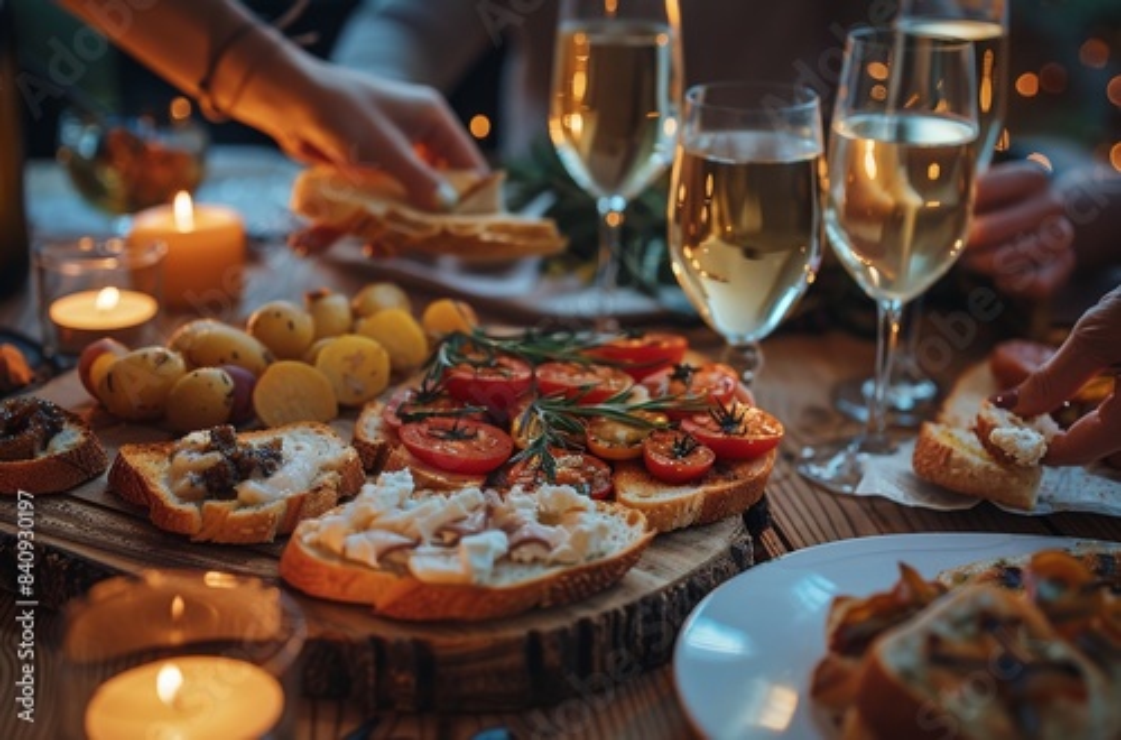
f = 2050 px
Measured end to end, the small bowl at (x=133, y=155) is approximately 9.2 centimeters.
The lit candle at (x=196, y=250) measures 6.8 centimeters across.
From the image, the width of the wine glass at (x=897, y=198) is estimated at 6.6 centimeters.
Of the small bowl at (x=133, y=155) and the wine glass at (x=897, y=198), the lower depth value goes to the wine glass.
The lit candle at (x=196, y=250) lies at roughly 119.6 centimeters from the camera.
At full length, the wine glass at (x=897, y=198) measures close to 21.0 centimeters.
